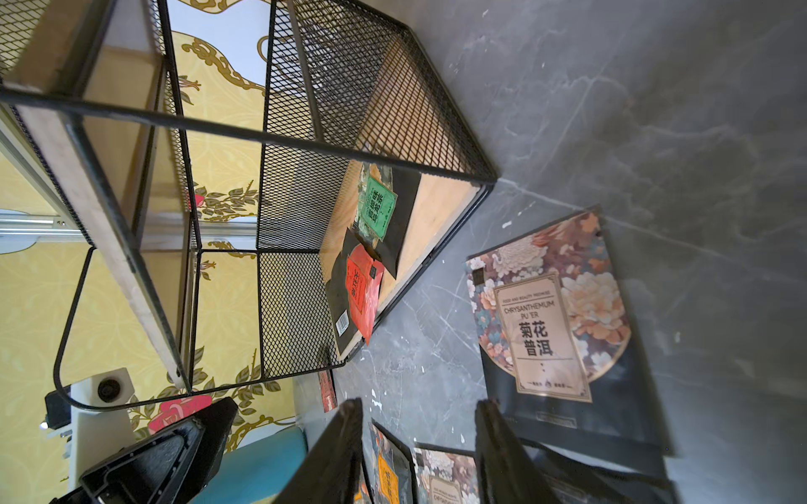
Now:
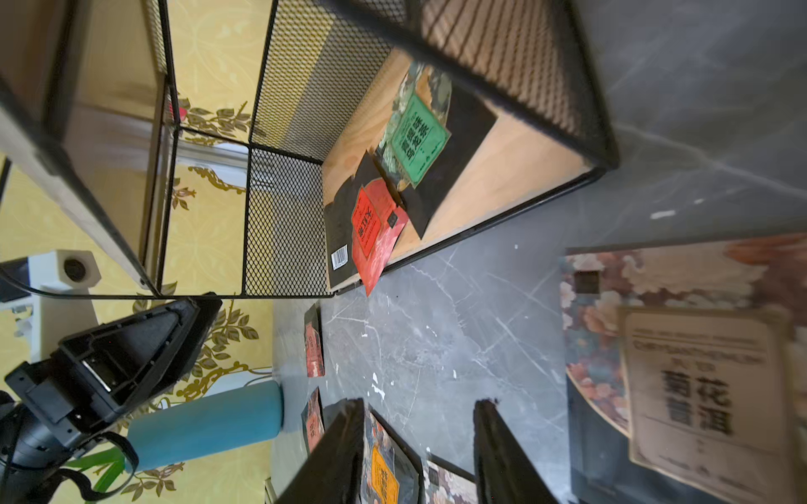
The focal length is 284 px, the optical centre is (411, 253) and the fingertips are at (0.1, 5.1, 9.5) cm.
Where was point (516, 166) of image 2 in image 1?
[438, 203]
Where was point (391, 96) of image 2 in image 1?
[357, 183]
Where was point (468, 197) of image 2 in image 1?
[417, 234]
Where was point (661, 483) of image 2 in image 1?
[532, 401]
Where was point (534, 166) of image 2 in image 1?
[448, 198]
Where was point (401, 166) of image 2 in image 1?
[371, 229]
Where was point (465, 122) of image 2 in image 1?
[400, 180]
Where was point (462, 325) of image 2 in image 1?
[422, 329]
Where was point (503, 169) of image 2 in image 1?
[432, 207]
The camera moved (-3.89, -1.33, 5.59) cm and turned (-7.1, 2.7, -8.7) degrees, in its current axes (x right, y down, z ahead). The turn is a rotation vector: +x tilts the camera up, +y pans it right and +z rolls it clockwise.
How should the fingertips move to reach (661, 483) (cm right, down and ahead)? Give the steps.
Match in image 1: (532, 401)
Lens distortion: small
With the camera's turn undone = (532, 401) rotated by (7.1, -2.7, 8.7) degrees = (491, 371)
Shift in x = 491 - 661 = -170 px
Pixels from centre = 491 - 411 = 80 px
Depth = (focal length * move right - pixels from centre * move ahead) / shift = (284 * (-3.89) - 80 * 5.59) / (-170) = (-1104.76 - 447.2) / (-170) = -1551.96 / (-170) = 9.1 cm
Right of the camera: about 8.0 cm
Down from the camera: about 6.9 cm
From the fingertips = (right, down, depth) - fingertips = (8.0, 6.9, 9.1) - (0.1, 5.1, 9.5) = (7.9, 1.8, -0.4) cm
Between the fingers? no
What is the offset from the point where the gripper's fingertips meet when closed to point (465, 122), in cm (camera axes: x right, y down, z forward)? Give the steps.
Match in image 1: (400, 180)
Lens distortion: small
With the camera's turn undone = (400, 180) rotated by (7.1, -2.7, 8.7) degrees = (400, 139)
Shift in x = 400 - 465 = -65 px
Pixels from centre = 400 - 411 = -11 px
Depth = (focal length * move right - pixels from centre * move ahead) / shift = (284 * (-3.89) - (-11) * 5.59) / (-65) = (-1104.76 - (-61.49)) / (-65) = -1043.27 / (-65) = 16.1 cm
Right of the camera: about 3.0 cm
Down from the camera: about -6.9 cm
From the fingertips = (right, down, depth) - fingertips = (3.0, -6.9, 16.1) - (0.1, 5.1, 9.5) = (2.9, -12.0, 6.6) cm
Between the fingers? no
